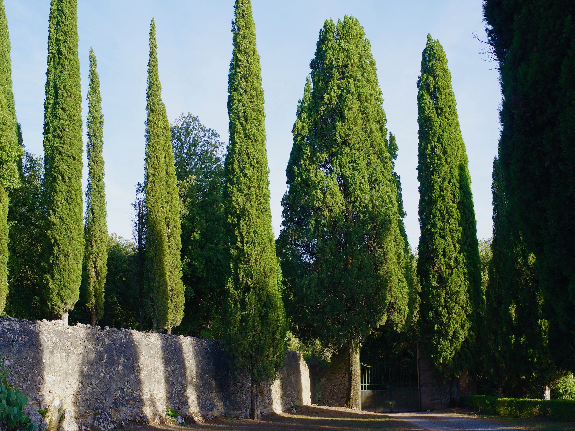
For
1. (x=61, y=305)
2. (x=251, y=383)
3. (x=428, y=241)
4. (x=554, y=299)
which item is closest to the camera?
(x=554, y=299)

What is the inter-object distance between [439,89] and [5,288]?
19199 millimetres

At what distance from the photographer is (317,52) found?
65.1 ft

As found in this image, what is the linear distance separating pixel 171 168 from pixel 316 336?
9637 mm

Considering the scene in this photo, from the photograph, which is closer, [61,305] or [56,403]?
[56,403]

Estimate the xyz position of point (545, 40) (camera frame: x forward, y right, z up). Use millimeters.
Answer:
(7424, 4075, 2777)

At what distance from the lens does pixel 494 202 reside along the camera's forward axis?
19.9 meters

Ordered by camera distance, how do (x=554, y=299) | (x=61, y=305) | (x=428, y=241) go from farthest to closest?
(x=428, y=241) → (x=61, y=305) → (x=554, y=299)

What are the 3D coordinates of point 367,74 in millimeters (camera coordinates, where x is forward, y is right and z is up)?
(19405, 3317, 5853)

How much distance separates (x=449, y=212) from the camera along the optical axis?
20.0 meters

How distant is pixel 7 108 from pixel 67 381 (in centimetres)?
1301

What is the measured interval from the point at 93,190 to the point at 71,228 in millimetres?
4778

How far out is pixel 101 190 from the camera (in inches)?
853

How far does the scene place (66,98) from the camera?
17.5m

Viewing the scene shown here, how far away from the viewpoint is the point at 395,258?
1731 cm

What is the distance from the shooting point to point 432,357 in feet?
63.1

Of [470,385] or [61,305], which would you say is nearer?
[61,305]

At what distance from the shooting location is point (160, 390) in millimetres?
11479

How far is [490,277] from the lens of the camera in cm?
1841

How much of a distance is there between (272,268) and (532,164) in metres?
8.11

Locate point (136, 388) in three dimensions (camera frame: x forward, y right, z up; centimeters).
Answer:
(1060, -342, -392)

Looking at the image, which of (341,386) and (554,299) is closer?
(554,299)

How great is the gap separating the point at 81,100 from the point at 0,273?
701 cm
